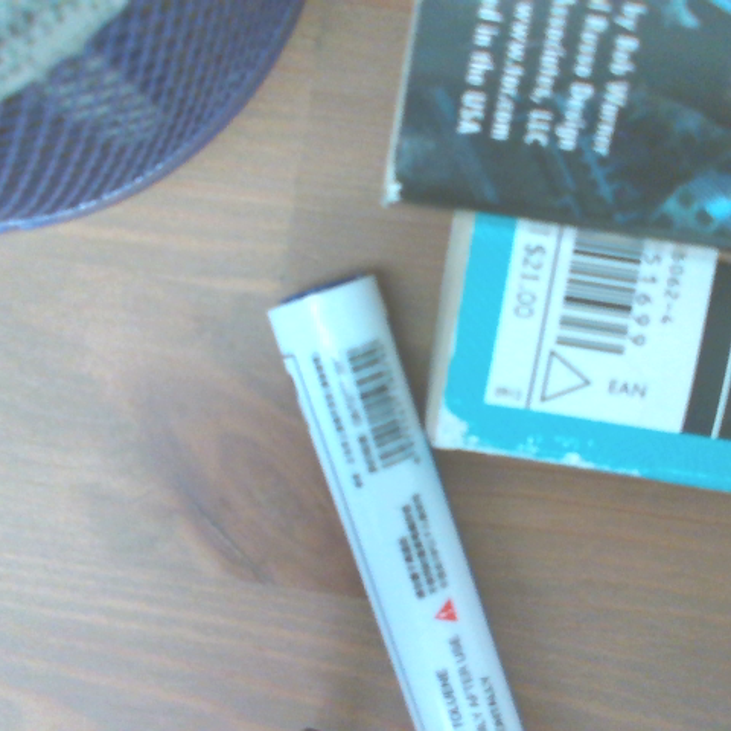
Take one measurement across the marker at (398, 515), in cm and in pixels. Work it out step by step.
Real size ≈ 1.6 cm
Opposite edges: (346, 533), (447, 499)
Size in the image = sqrt((447 - 346)^2 + (533 - 499)^2) = 107 px
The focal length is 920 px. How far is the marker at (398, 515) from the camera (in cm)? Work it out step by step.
Depth = focal length * real size / size in the image = 920 * 1.6 / 107 = 13.8 cm
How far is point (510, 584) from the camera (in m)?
0.151
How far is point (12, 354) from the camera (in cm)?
14.4
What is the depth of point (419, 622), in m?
0.134
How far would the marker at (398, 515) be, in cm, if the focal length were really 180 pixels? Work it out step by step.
Depth = focal length * real size / size in the image = 180 * 1.6 / 107 = 2.7 cm
